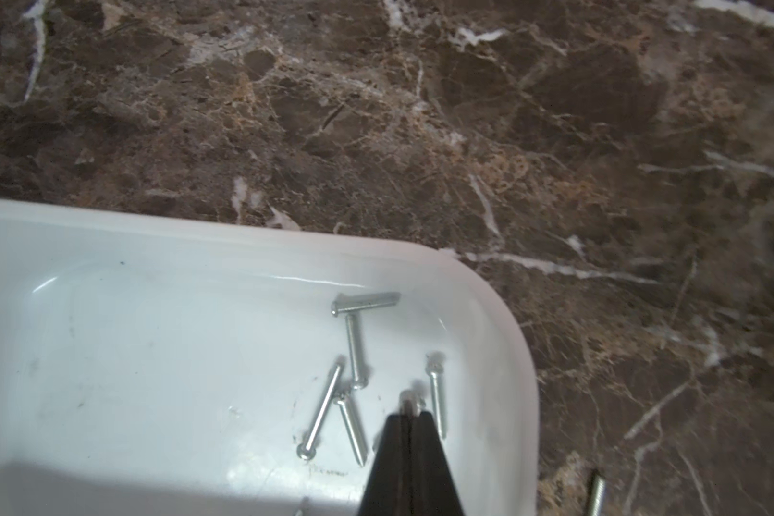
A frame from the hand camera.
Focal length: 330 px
### Move the end effector until it points at the screw at column 306, row 449 — how far in each direction, sideways and vertical, in cm? Reply in plain English.
Shift 4.9cm to the left and 6.6cm down.

### Moving forward 9cm along where it's aimed, does the hand stay short of the screw at column 306, row 449?
no

